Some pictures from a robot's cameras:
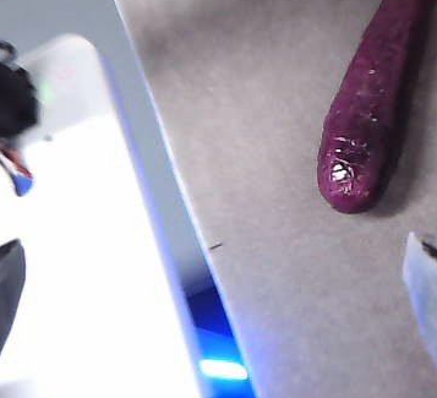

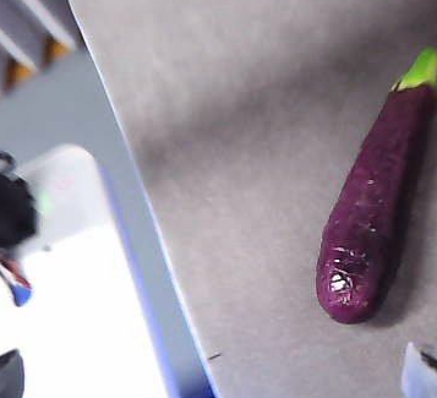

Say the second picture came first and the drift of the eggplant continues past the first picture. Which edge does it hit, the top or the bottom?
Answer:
The top.
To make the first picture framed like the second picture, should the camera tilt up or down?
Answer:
Up.
